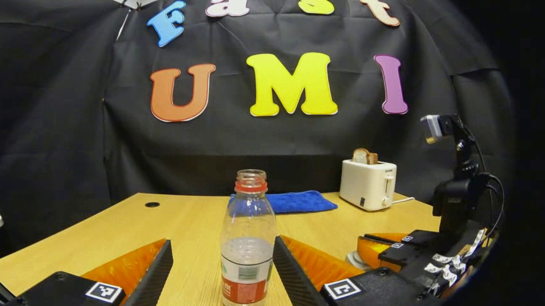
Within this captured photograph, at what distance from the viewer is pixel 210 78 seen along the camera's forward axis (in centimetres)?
73.0

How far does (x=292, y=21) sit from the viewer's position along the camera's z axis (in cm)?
75.6

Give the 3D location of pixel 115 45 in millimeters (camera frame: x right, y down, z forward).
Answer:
(-777, -682, 693)

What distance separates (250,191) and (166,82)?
2.570 feet

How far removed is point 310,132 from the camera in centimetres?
76.5

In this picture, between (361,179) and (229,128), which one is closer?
(361,179)

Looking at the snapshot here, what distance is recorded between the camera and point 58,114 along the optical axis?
44.1cm

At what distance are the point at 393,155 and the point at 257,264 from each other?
2.723 feet

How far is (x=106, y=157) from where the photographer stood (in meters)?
0.676

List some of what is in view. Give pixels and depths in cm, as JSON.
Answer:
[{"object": "table", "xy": [118, 237], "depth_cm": 31.7}]

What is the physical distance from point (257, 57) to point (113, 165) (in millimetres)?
815

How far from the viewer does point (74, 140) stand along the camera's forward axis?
0.524 metres

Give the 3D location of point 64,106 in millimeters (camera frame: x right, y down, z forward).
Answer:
(-809, -234, 467)

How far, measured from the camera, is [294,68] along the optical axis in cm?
75.1

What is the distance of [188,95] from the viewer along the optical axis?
72.4 cm

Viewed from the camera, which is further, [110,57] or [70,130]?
[110,57]

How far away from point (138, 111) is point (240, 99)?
438 mm
